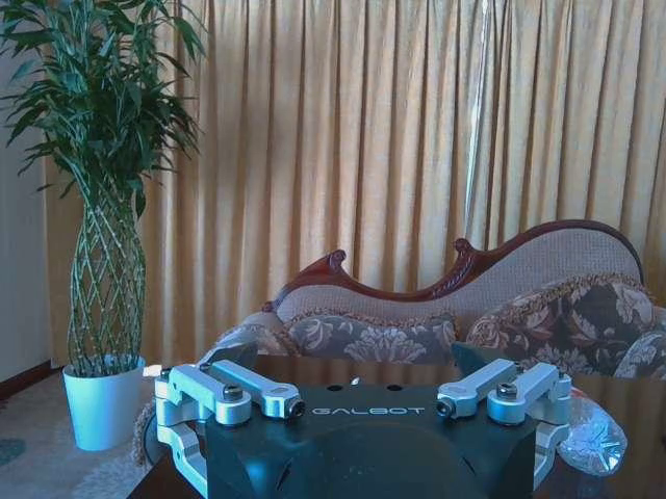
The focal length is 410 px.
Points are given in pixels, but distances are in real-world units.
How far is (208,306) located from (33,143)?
4.373 feet

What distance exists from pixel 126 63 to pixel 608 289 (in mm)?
2240

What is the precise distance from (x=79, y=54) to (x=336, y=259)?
4.349ft

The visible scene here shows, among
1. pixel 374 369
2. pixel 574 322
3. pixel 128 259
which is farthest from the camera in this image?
pixel 128 259

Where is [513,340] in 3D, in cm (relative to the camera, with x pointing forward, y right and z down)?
(156.3, 68.5, 32.7)

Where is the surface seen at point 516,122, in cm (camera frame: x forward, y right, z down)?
(232.4, 103.7, -75.9)

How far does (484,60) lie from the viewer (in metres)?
2.27

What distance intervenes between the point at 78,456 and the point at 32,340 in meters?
1.04

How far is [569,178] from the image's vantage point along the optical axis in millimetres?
2353

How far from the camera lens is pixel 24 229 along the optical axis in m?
2.31

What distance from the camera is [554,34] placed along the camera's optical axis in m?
2.28

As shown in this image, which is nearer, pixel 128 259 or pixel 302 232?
pixel 128 259

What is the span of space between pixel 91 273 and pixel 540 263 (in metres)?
1.92

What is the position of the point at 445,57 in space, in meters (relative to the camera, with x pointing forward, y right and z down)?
(2.281, 0.622, -1.107)

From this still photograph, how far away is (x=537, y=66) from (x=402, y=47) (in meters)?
0.77

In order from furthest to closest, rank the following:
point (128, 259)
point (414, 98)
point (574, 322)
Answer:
point (414, 98)
point (128, 259)
point (574, 322)

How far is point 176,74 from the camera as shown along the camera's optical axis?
2.38m

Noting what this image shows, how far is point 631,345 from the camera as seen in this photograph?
150.9cm

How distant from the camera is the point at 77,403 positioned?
5.685 feet

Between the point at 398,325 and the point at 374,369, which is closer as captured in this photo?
the point at 374,369

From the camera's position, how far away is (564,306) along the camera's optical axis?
157.5cm

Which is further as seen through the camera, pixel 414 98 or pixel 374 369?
pixel 414 98

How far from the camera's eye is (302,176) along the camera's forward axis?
95.05 inches
